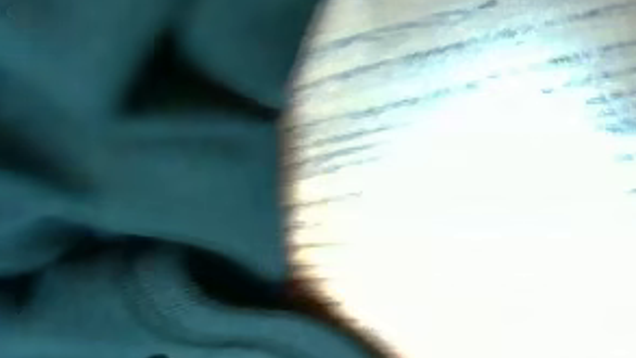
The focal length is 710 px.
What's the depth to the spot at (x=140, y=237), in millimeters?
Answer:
200
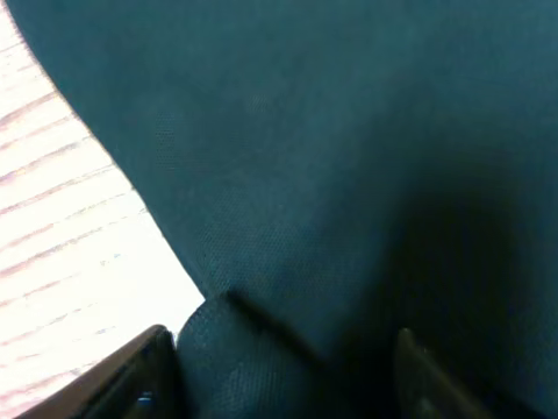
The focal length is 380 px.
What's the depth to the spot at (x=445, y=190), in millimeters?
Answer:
106
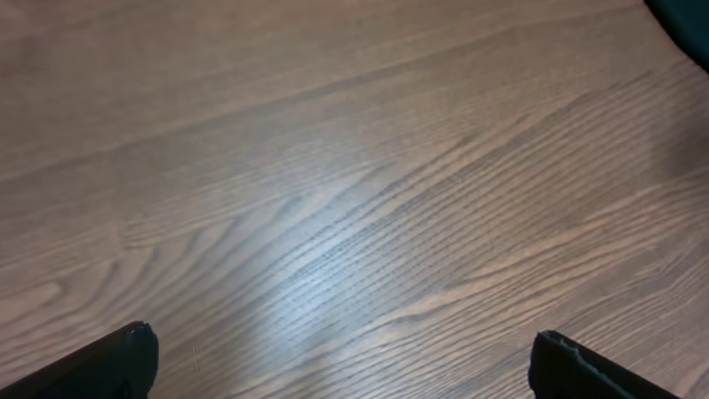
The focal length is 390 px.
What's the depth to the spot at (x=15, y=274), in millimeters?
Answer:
268
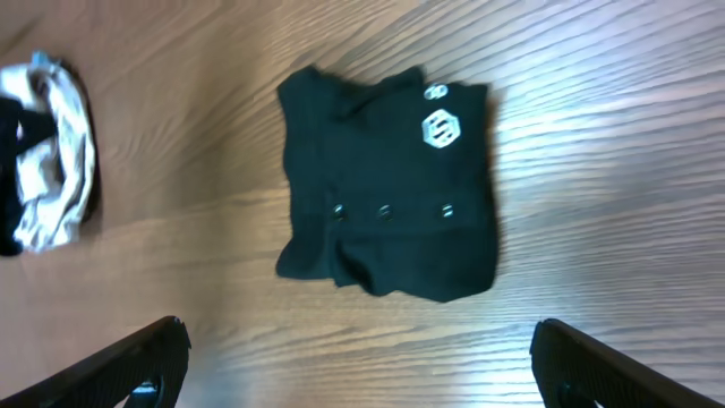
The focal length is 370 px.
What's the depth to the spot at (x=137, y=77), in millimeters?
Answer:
508
